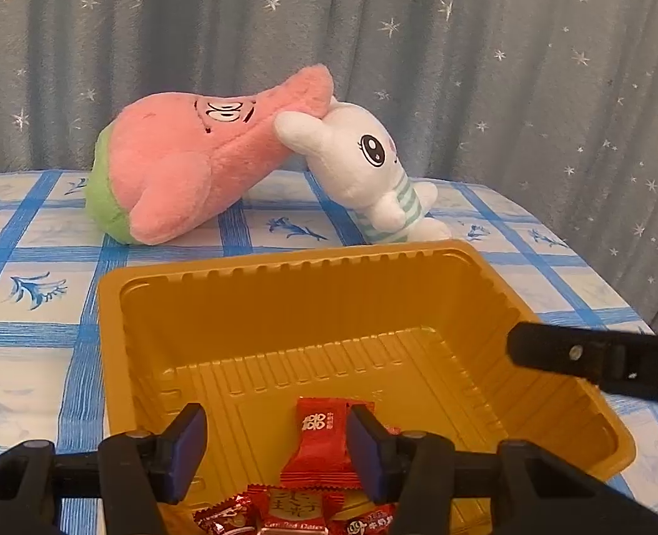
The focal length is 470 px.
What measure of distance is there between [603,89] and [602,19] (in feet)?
0.433

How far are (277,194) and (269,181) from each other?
0.111 ft

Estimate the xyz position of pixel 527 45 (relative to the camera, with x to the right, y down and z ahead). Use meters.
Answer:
(0.338, -0.371, 0.667)

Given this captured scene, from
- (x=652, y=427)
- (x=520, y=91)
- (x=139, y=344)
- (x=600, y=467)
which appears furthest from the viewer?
(x=520, y=91)

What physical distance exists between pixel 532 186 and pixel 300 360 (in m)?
0.678

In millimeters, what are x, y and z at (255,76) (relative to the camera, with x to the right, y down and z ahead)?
(-87, -239, 544)

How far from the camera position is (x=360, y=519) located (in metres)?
0.216

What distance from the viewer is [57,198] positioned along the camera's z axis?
0.462 m

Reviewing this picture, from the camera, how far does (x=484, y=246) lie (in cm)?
53.3

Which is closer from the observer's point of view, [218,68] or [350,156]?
[350,156]

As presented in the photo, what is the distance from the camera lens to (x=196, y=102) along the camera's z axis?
1.298 feet

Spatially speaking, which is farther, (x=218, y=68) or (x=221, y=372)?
(x=218, y=68)

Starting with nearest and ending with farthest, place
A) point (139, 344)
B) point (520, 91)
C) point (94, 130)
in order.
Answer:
point (139, 344) → point (94, 130) → point (520, 91)

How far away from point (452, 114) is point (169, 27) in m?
0.454

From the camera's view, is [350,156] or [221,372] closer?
[221,372]

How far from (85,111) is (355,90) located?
37.4cm

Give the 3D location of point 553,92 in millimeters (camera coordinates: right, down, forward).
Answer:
(401, -311, 715)

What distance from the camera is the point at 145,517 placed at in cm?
6.2

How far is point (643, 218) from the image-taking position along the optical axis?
945 millimetres

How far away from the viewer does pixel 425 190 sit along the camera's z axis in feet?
1.584

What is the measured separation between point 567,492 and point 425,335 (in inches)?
11.37

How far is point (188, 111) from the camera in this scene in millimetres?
381

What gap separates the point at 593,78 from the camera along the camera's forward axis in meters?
0.683
